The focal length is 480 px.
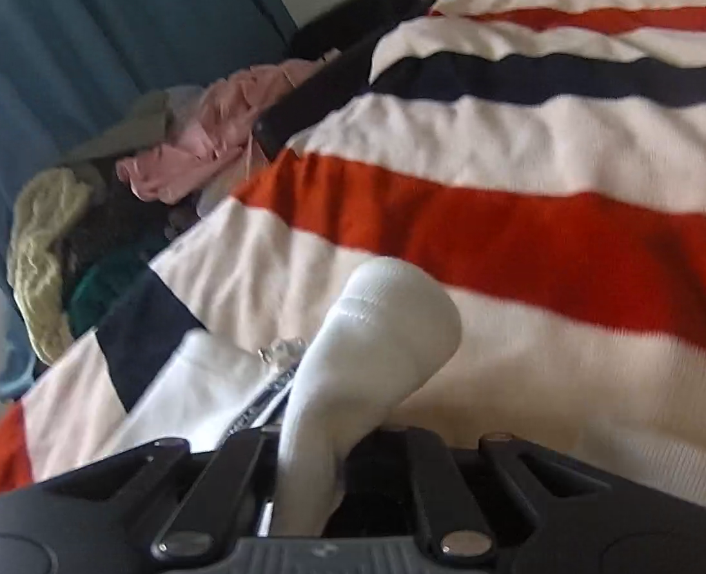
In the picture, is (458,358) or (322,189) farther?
(322,189)

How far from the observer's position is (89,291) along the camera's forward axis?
96.5 centimetres

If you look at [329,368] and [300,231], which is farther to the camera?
[300,231]

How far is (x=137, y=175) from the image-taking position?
1.061 meters

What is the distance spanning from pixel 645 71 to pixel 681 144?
121 mm

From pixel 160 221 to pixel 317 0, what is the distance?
1059mm

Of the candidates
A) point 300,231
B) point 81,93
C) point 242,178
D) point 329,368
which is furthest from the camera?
point 81,93

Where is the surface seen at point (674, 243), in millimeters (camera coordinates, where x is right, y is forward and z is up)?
(153, 191, 21)

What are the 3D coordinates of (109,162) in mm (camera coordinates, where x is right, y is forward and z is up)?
(-657, 1161, 343)

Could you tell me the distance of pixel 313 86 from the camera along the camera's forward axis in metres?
0.983

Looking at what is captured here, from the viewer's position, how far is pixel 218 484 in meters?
0.073

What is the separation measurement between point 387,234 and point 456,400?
0.154 metres

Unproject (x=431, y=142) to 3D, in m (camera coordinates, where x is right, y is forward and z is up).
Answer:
(0.067, 0.390, 0.122)

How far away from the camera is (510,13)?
1.784ft

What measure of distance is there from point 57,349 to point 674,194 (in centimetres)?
117.0

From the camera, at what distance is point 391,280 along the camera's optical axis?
11.6cm

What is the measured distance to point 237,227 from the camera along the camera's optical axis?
0.441m

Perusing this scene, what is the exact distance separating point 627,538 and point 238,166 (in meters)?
1.074

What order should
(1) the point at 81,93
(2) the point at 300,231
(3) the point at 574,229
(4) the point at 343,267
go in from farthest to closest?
(1) the point at 81,93 > (2) the point at 300,231 > (4) the point at 343,267 > (3) the point at 574,229

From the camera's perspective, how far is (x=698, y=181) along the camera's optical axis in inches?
8.17

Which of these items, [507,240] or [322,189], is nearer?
[507,240]

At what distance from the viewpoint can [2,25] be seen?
1044mm

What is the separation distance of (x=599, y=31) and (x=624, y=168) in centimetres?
28.7
